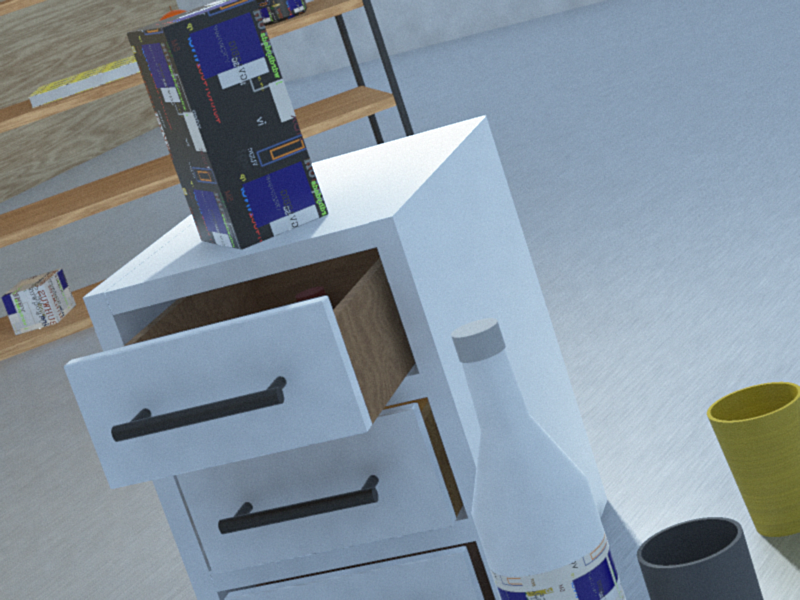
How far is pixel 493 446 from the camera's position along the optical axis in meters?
1.13

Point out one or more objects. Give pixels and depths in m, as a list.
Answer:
- bottle (529, 489): 1.118 m

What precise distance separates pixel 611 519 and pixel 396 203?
0.42 m

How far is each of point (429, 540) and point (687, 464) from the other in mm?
390

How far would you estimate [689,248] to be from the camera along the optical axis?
2.33 m

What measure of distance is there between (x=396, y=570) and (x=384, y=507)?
0.05m

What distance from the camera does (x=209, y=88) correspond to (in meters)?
1.29

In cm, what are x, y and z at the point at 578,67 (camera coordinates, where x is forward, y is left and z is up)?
(408.5, -39.7, 51.7)

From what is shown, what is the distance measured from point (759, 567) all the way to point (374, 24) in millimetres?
1847

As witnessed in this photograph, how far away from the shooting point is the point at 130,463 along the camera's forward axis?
1.24 m

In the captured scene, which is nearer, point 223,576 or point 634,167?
point 223,576

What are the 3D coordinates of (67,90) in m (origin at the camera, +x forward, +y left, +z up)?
(3.047, 0.551, 0.347)

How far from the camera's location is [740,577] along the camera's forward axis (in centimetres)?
116.8

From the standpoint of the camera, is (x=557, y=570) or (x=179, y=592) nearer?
(x=557, y=570)

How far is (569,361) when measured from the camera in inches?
80.04

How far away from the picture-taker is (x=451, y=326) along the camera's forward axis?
131.3cm

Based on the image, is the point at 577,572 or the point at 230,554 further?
the point at 230,554

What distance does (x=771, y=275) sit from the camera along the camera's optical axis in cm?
209.9
